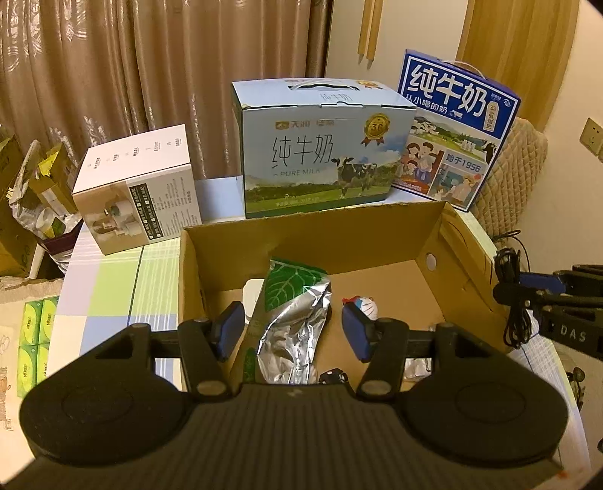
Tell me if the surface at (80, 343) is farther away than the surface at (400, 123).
no
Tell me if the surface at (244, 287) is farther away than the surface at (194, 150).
no
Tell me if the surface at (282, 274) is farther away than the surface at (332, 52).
no
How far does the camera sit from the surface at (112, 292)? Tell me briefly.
Maybe 34.8 cm.
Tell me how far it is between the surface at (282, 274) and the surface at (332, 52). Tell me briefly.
Best guess: 110.3 cm.
